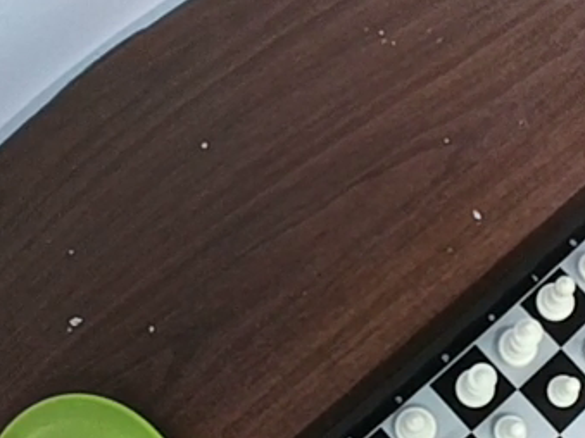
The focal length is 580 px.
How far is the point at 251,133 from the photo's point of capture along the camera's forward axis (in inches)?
14.83

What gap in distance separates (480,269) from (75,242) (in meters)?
0.26

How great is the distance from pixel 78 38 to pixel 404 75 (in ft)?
0.86

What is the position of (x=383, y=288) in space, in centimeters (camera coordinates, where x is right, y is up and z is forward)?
(5.0, -3.8, 31.4)

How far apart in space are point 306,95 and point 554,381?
0.775 feet

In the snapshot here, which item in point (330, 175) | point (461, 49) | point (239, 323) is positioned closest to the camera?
point (239, 323)

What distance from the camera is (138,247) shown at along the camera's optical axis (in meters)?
0.36

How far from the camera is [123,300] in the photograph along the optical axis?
0.34 meters

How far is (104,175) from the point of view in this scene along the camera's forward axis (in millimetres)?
389

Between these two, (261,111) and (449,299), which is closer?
(449,299)

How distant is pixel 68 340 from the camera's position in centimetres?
34.2

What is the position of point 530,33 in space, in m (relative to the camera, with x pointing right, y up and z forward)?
(0.161, 0.135, 0.372)

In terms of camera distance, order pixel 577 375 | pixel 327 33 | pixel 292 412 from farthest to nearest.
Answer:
pixel 327 33 → pixel 292 412 → pixel 577 375

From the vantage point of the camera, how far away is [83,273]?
14.15 inches

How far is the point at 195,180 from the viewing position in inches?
14.58

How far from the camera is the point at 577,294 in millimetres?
274

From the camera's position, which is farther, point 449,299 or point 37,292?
point 37,292

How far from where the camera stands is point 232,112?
0.39 metres

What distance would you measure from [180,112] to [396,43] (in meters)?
0.15

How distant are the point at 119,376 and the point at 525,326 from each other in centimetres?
22.9

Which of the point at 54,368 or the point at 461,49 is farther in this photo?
the point at 461,49

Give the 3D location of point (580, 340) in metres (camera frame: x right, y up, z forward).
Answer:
(0.145, -0.060, 0.263)

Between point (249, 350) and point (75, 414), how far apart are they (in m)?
0.11
